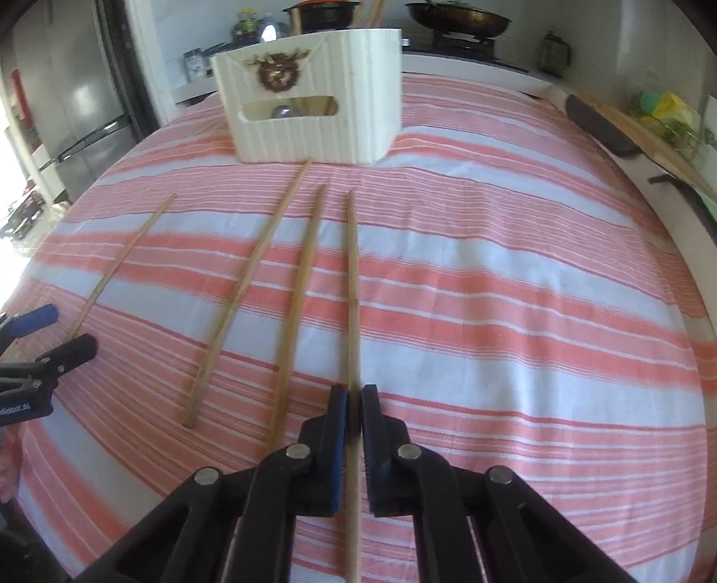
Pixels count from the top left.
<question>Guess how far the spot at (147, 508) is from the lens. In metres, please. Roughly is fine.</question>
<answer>0.08 m</answer>
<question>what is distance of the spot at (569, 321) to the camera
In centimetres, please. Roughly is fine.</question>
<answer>14 cm</answer>
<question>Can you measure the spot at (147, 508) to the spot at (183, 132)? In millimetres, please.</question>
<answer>533 mm</answer>
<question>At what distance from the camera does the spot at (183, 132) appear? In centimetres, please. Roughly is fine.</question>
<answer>39 cm</answer>
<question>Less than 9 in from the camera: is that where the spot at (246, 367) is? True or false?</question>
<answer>True</answer>
